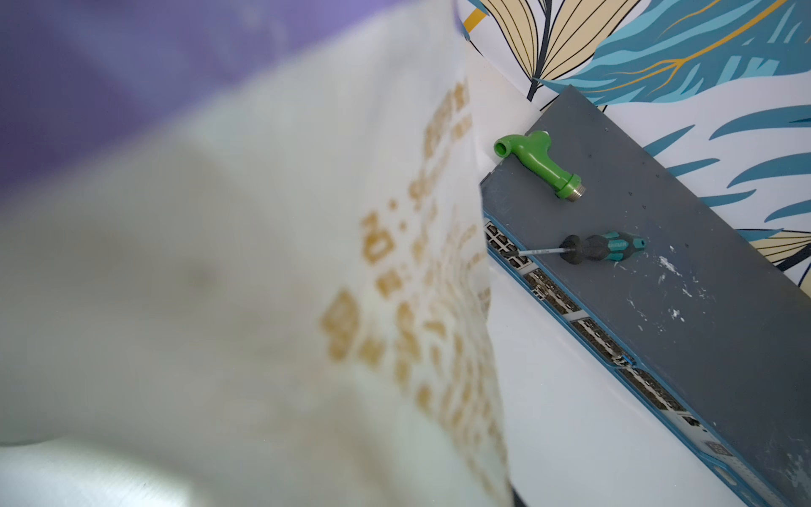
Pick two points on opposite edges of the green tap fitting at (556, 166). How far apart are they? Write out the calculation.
True size ≈ 9.2 cm
Edge pixels: (510, 135), (582, 185)
Size in pixels = √((582 − 510)² + (185 − 135)²) = 88 px
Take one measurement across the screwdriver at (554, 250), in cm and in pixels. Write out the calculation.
True size ≈ 14.9 cm
Edge pixels: (502, 254), (646, 244)
Size in pixels = √((646 − 502)² + (254 − 244)²) = 144 px
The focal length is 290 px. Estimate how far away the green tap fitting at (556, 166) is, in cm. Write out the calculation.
Depth = focal length × true size ÷ size in pixels = 290 × 9.2 ÷ 88 = 30.3 cm
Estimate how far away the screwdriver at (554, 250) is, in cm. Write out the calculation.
Depth = focal length × true size ÷ size in pixels = 290 × 14.9 ÷ 144 = 30.0 cm
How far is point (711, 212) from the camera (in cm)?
40.4
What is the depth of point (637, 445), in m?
0.29
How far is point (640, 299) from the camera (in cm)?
30.9
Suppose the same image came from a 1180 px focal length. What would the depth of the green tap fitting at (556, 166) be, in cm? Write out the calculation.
Depth = focal length × true size ÷ size in pixels = 1180 × 9.2 ÷ 88 = 123.4 cm
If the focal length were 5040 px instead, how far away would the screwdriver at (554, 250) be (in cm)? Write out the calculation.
Depth = focal length × true size ÷ size in pixels = 5040 × 14.9 ÷ 144 = 521.5 cm
